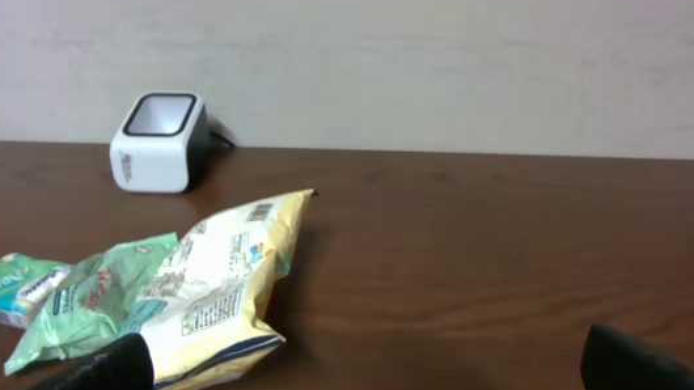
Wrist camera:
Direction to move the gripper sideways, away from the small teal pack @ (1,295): right.
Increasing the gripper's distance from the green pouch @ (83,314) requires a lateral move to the right.
